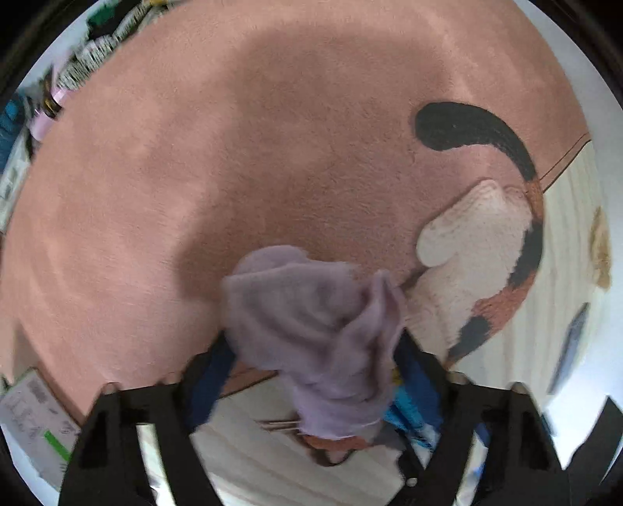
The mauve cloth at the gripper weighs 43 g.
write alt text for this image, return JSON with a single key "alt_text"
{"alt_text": "Wrist camera view of a crumpled mauve cloth at black gripper fingers, above a pinkish-brown surface with a cat design on pale wood"}

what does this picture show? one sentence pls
A black gripper with a bunched-up mauve cloth at its fingertips, over a pinkish-brown surface with a cat design.

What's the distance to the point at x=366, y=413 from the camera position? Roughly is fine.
Its depth is about 4 inches.

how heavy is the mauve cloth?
43 g

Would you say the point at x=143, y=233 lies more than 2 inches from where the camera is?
Yes

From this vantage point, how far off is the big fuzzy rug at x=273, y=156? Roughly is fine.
I'd estimate 4 inches.

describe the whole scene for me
A crumpled mauve cloth sits at the tips of a black gripper, seen through a round wide-angle view. Behind it is a pinkish-brown, soft-looking surface with a cat design that has a curled dark and rust tail, lying on pale wood. Assorted items are cluttered around the edges, including a pale one with a green stripe at lower left.

